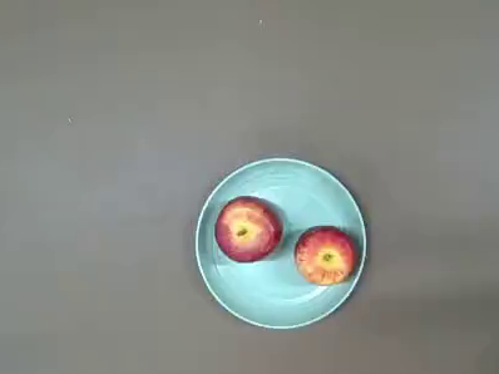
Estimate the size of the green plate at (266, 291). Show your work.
Physical size ≈ 20.1 cm
Edge pixels: (281, 158), (281, 328)
Apparent size = 328 - 158 = 170 px
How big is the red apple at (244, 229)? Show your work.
Physical size ≈ 7.0 cm
Edge pixels: (221, 249), (271, 209)
Apparent size = sqrt((271 - 221)^2 + (249 - 209)^2) = 64 px
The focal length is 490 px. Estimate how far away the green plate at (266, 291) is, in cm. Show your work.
Distance from the camera = focal length * physical size / apparent size = 490 * 20.1 / 170 = 57.9 cm
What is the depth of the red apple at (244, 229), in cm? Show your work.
Distance from the camera = focal length * physical size / apparent size = 490 * 7.0 / 64 = 53.6 cm
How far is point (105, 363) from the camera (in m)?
0.622
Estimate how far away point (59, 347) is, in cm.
62.3
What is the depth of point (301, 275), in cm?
54.0
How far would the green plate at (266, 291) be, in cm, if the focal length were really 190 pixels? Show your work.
Distance from the camera = focal length * physical size / apparent size = 190 * 20.1 / 170 = 22.5 cm
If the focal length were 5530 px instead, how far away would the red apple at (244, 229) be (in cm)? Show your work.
Distance from the camera = focal length * physical size / apparent size = 5530 * 7.0 / 64 = 604.8 cm
